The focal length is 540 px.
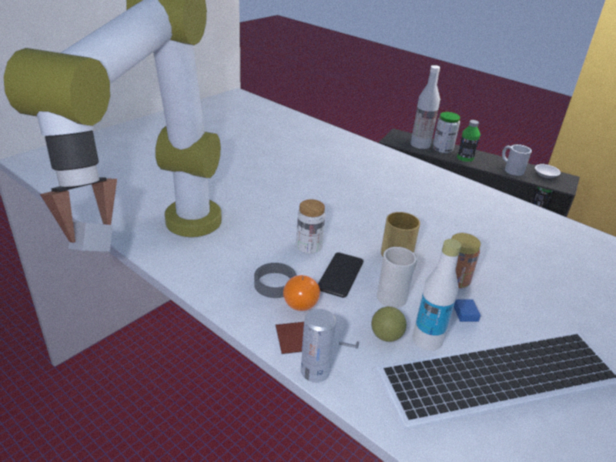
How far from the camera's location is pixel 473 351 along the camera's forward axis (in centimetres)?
102.1

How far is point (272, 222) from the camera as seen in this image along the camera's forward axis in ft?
4.493

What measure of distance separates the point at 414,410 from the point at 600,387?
14.04 inches

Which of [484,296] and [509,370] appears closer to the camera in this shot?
[509,370]

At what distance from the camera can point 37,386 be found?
194.6cm

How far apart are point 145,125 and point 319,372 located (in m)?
1.198

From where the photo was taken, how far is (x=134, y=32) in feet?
3.016

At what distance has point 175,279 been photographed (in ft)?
3.819

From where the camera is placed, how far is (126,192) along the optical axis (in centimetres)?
144.4

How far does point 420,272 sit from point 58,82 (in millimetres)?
826

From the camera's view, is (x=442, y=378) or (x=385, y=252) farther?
(x=385, y=252)

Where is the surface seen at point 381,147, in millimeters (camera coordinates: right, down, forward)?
(241, -274, 1774)

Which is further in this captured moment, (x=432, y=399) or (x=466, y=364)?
(x=466, y=364)

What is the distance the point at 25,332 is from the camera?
2156 mm

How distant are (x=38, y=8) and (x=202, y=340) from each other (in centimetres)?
130.2

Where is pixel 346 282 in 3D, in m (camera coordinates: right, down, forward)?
(0.083, 0.113, 1.175)

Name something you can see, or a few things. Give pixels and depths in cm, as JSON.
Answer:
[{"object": "block", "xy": [467, 310], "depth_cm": 110.5}, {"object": "jar", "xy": [310, 226], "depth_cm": 121.8}, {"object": "ball", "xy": [389, 324], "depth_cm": 100.7}, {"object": "can", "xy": [317, 345], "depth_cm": 89.8}]

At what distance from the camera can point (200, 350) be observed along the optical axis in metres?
2.131
